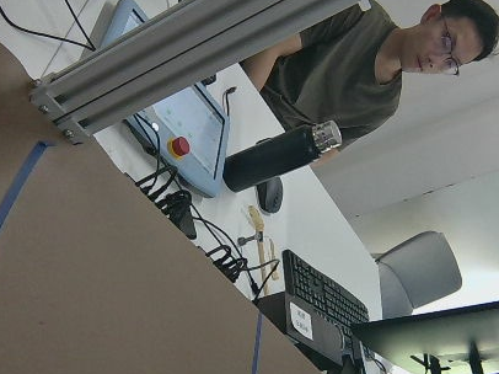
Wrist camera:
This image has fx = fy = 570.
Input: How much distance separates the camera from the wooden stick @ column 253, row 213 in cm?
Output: Its depth is about 111.1 cm.
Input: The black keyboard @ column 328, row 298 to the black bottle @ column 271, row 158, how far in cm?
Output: approx 41.6 cm
